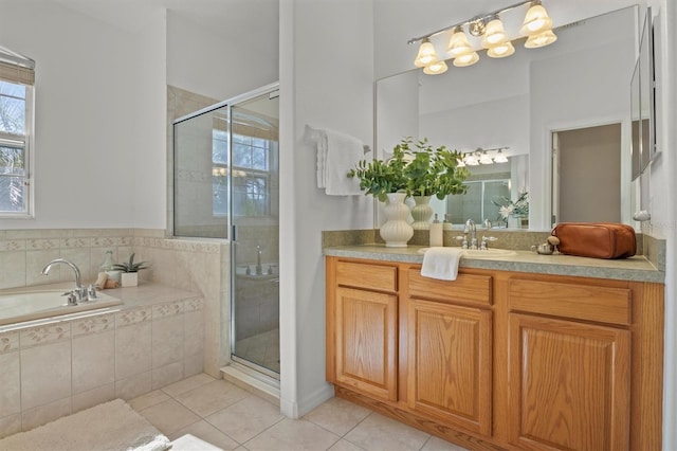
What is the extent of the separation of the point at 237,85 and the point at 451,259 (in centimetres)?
291

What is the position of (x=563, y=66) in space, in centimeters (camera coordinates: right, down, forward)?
(116, -82, 178)

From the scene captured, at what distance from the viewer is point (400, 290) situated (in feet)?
5.75

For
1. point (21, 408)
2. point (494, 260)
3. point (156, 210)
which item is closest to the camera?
point (494, 260)

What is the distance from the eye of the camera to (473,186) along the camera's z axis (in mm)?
2070

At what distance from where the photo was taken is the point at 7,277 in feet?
8.61

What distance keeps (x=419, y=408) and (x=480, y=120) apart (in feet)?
5.35

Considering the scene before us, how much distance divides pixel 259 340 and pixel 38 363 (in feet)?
3.97

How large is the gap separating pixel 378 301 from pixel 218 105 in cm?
203

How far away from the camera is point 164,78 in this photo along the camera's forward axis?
3047 millimetres

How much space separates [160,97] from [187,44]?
586 millimetres

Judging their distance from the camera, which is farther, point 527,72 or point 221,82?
point 221,82

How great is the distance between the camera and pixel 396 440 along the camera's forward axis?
5.51 feet

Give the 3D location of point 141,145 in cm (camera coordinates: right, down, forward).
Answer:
(-189, -76, 330)

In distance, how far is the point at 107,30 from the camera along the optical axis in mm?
3184

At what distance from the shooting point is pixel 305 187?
1922mm

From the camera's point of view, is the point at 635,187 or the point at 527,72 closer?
the point at 635,187

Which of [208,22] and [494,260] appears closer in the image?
[494,260]

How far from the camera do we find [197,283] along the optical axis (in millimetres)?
2633

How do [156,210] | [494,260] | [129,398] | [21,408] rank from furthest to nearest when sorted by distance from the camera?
[156,210] → [129,398] → [21,408] → [494,260]

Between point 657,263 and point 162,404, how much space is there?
2.45m

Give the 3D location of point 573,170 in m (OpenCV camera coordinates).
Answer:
(1.19, -0.28, 1.75)

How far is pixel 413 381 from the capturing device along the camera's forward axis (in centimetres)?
171
